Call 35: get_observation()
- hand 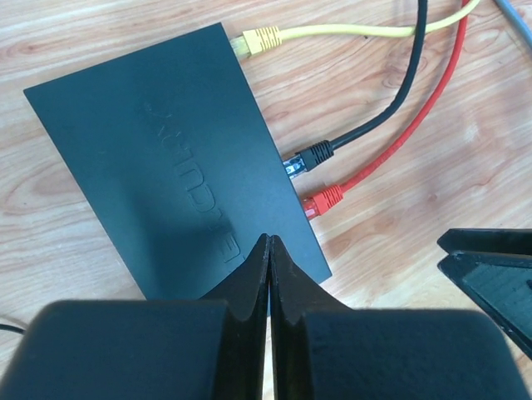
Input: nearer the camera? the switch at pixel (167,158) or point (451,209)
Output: Pretty sure it's the switch at pixel (167,158).
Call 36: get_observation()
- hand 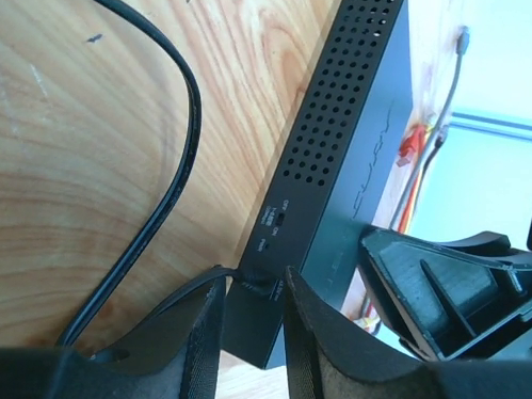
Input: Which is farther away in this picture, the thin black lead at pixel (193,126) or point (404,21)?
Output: My answer is point (404,21).
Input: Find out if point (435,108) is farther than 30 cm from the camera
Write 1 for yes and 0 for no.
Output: 1
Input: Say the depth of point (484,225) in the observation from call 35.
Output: The depth is 28.0 cm.
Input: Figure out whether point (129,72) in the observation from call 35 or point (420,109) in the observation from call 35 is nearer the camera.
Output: That would be point (129,72) in the observation from call 35.
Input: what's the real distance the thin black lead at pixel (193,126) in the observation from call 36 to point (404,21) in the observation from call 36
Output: roughly 11.8 cm
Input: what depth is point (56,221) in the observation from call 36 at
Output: It's about 8.2 cm away.
